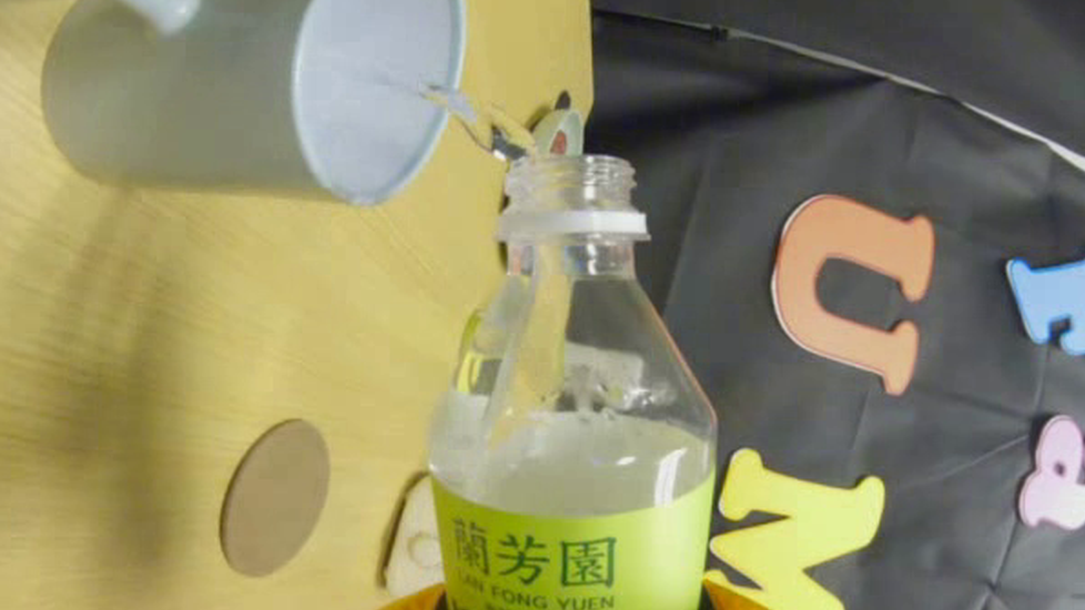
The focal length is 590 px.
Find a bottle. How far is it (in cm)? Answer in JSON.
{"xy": [576, 423], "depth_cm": 11.1}
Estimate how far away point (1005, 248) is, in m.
0.842
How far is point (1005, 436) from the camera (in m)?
0.824
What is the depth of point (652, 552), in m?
0.111
